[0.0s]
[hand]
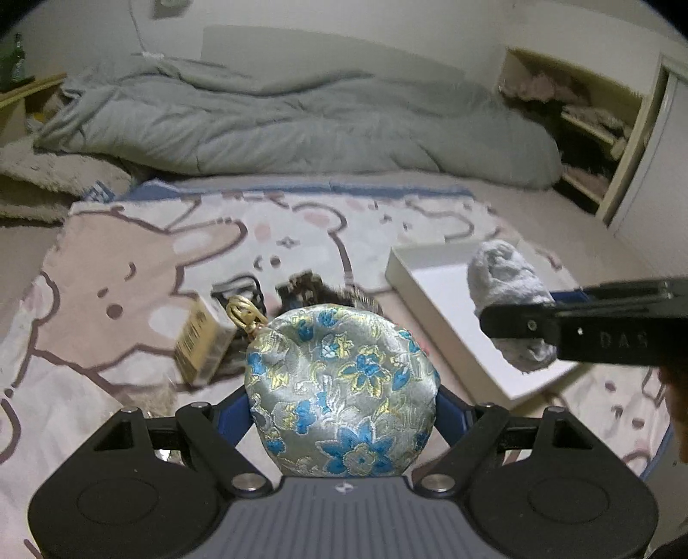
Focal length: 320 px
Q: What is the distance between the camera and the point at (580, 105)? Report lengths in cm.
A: About 101.4 cm
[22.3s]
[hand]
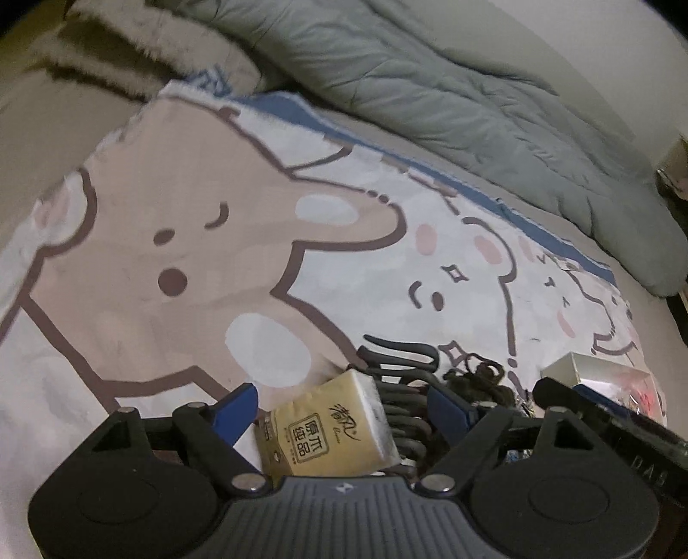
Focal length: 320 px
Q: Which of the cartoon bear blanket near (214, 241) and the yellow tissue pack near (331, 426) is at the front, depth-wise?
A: The yellow tissue pack
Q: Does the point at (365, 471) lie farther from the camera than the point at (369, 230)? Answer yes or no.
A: No
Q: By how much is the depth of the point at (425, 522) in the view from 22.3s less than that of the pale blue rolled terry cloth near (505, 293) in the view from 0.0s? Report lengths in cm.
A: 11.8 cm
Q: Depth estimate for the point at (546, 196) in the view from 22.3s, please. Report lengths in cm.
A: About 59.8 cm
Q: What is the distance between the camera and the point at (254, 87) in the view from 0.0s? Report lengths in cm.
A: About 81.3 cm
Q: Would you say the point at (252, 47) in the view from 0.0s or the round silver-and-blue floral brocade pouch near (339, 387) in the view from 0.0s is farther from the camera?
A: The point at (252, 47) in the view from 0.0s
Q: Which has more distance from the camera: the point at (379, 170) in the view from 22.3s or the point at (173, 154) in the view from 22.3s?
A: The point at (379, 170) in the view from 22.3s
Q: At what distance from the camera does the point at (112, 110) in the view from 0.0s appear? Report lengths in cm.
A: About 45.1 cm
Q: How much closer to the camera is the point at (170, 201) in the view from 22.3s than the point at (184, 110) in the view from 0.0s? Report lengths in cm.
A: 34.4 cm
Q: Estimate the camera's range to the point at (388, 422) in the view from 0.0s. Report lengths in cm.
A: About 11.7 cm
